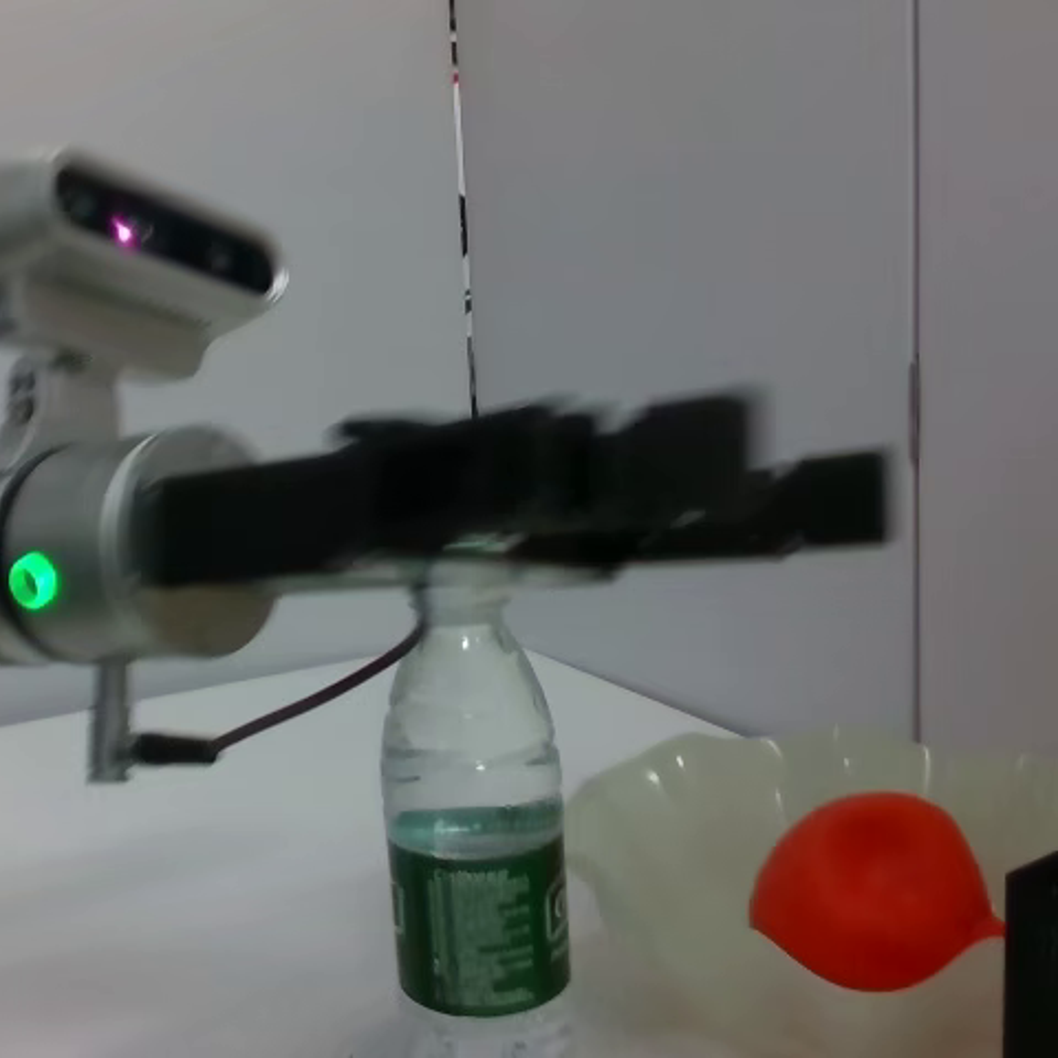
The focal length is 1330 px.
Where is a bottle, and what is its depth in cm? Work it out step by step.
Location: (472, 781)
Edges: (386, 820), (560, 812)
Size in pixels = sqrt((560 - 386)^2 + (820 - 812)^2) = 174 px
True size: about 5.7 cm
Distance from the camera = focal length * true size / size in pixels = 1330 * 5.7 / 174 = 43.6 cm
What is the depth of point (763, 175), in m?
0.702
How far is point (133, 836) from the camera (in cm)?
67.7
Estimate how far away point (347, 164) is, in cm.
92.9
